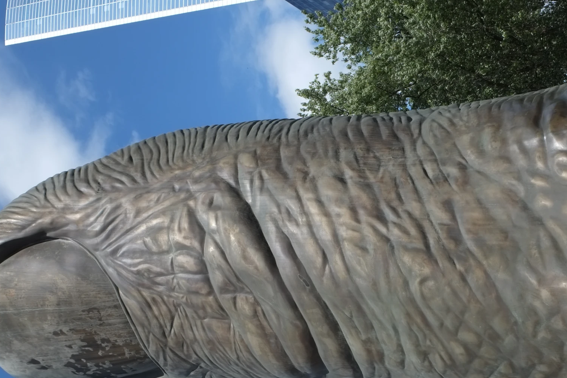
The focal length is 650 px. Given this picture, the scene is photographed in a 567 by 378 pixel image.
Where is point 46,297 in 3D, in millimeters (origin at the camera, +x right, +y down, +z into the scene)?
(-923, 425, 2618)

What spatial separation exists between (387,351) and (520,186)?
2.40 ft

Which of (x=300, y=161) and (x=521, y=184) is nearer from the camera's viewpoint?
(x=521, y=184)

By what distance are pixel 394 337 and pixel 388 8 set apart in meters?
13.9

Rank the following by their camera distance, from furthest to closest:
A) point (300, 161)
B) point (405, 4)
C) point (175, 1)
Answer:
point (175, 1) > point (405, 4) > point (300, 161)

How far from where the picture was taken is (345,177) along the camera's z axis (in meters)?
2.27

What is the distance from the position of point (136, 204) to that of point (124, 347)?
60 centimetres

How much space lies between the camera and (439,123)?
2365 mm

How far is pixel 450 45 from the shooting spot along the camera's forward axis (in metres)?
14.5

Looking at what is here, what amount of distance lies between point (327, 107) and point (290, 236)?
1614 cm

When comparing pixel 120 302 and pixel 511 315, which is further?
pixel 120 302

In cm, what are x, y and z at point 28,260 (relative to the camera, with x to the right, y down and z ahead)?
(-101, 29, 267)

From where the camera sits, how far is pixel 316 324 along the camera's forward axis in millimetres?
2265

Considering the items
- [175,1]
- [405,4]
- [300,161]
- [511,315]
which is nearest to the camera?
[511,315]

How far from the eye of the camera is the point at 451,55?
582 inches

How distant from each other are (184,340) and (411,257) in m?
0.98

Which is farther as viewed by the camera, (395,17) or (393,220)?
(395,17)

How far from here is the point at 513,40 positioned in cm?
1500

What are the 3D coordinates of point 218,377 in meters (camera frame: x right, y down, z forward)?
(-0.27, 0.80, 2.75)

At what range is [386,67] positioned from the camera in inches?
612

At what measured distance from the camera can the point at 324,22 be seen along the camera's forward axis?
17.7m

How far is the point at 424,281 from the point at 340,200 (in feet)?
1.32

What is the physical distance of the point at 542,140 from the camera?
2007 mm
